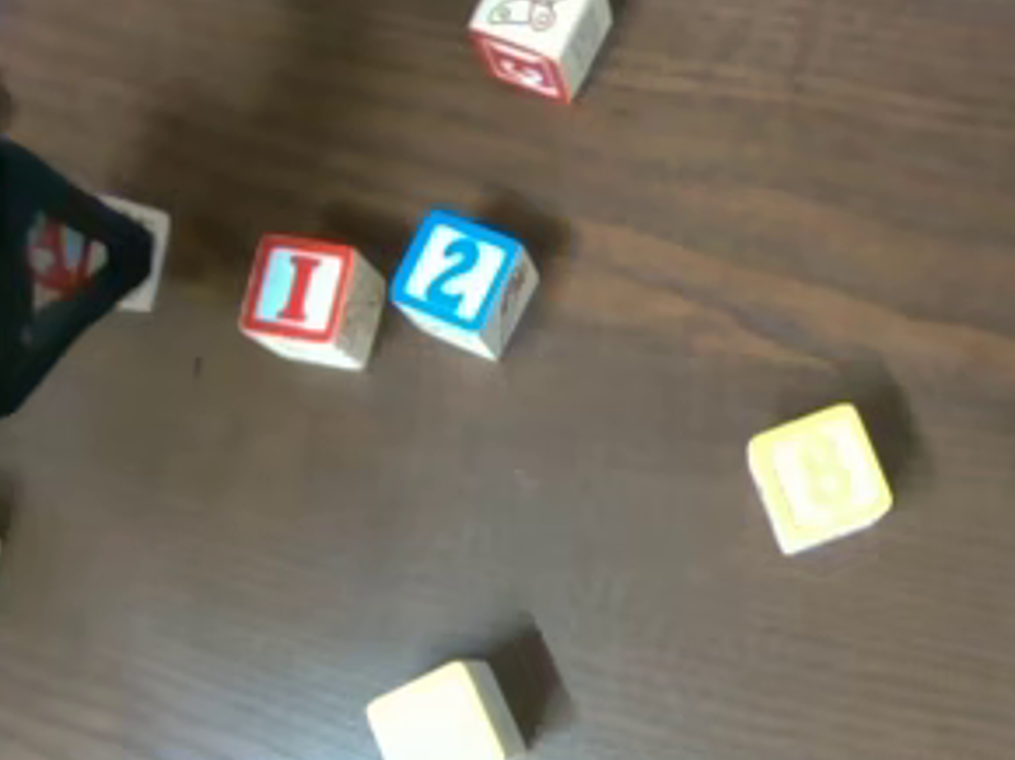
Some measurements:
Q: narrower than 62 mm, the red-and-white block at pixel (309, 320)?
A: yes
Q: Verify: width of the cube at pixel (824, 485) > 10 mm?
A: yes
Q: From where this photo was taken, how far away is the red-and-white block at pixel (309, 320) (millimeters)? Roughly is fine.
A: 325
